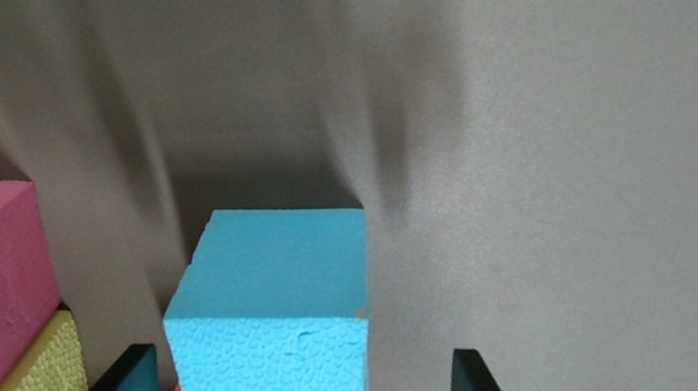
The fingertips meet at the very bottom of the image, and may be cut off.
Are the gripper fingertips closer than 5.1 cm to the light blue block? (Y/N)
Y
